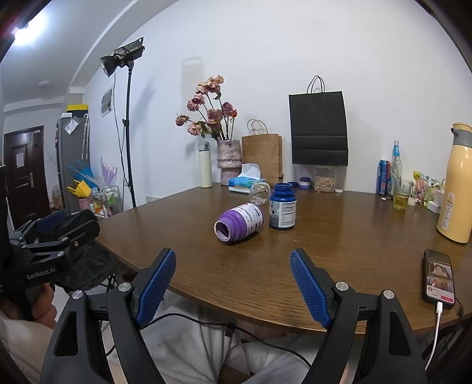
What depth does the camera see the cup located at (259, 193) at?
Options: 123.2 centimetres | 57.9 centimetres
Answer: 57.9 centimetres
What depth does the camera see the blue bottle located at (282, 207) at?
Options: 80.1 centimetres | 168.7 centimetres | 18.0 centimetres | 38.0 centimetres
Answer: 38.0 centimetres
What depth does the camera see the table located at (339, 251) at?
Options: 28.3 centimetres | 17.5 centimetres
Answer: 28.3 centimetres
